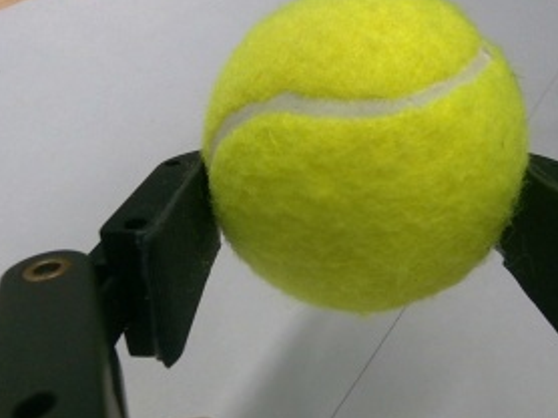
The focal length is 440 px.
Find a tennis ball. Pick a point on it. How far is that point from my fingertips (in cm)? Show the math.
Where the fingertips would meet: at (348, 200), depth: about 10.8 cm
Tennis ball: at (366, 143), depth: about 5.9 cm
Ahead = object depth - fingertip depth = 5.9 - 10.8 = -4.9 cm
Right of the fingertips: about 0.0 cm
Down from the fingertips: about -0.6 cm
Straight-line distance = sqrt(ahead^2 + right^2 + down^2) = sqrt((-4.9)^2 + 0.0^2 + (-0.6)^2) = 4.9 cm
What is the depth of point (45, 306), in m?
0.061
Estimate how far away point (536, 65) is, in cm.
31.1
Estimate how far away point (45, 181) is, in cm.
20.3
